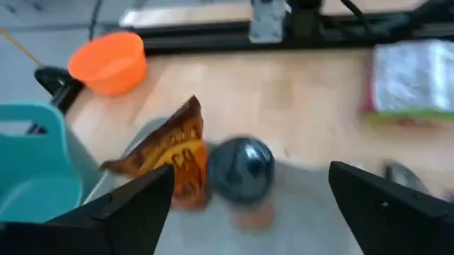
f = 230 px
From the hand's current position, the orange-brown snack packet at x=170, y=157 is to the left.
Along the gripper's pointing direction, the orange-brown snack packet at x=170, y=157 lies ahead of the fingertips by 5.1 cm.
